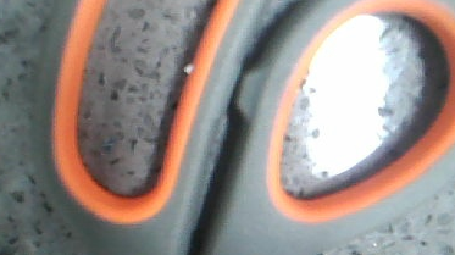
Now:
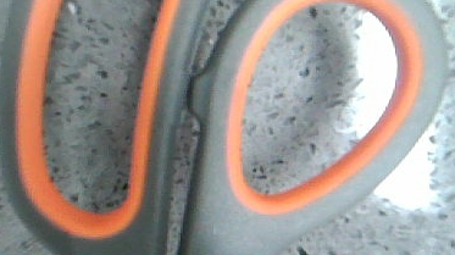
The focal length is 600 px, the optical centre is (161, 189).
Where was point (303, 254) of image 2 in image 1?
out of view
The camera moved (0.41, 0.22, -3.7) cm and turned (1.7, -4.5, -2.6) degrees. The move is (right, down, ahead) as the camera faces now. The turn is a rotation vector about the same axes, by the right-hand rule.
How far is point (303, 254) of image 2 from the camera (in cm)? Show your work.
Same point in image 1: out of view, so can't triangulate
Depth ≈ 15.7 cm
